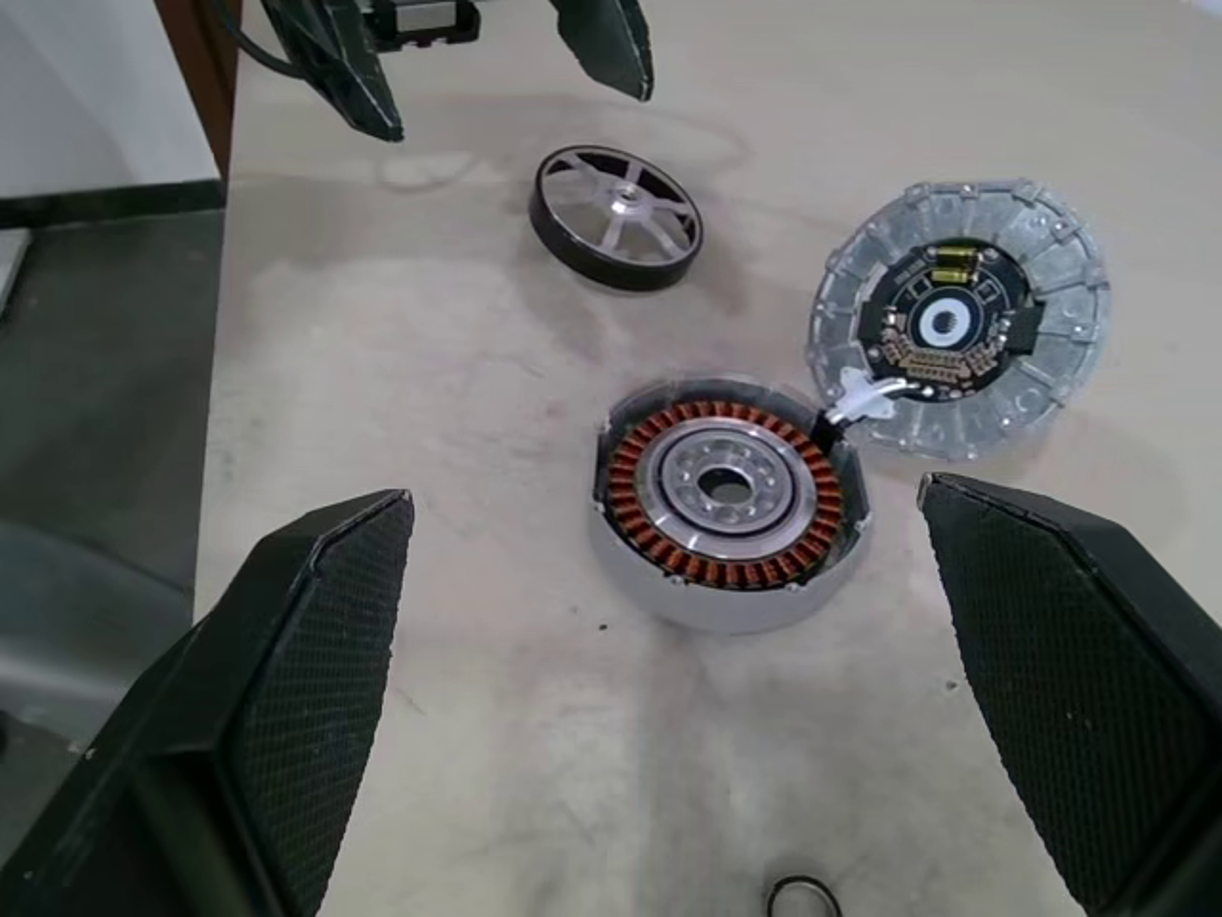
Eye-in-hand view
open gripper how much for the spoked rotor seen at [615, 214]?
about 3.2 inches
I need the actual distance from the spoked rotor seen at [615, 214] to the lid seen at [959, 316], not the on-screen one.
about 6.4 inches
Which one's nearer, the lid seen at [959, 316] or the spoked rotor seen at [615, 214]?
the lid
